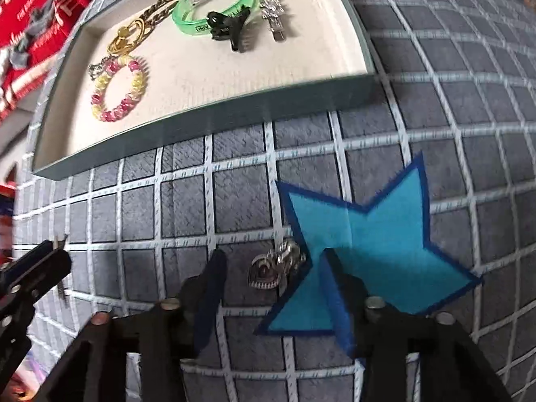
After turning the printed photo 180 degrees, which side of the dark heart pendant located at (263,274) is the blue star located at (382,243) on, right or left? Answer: left
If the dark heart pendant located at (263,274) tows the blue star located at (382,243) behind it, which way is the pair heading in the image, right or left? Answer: left
